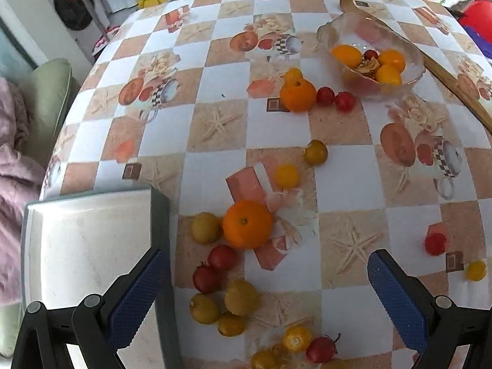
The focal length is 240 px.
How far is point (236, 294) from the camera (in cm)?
16.5
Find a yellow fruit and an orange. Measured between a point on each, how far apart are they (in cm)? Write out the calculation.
Yellow fruit: pixel (204, 310), depth: about 16.0 cm
Orange: pixel (248, 221), depth: about 17.6 cm
Difference across the image: about 7.7 cm
Depth difference = 17.6 - 16.0 = 1.6 cm
Straight-line distance = sqrt(difference across the image^2 + depth difference^2) = sqrt(7.7^2 + 1.6^2) = 7.9 cm
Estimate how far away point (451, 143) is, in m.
0.22
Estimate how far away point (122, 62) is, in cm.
31.4
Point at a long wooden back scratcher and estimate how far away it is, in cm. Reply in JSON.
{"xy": [347, 3], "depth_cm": 31.5}
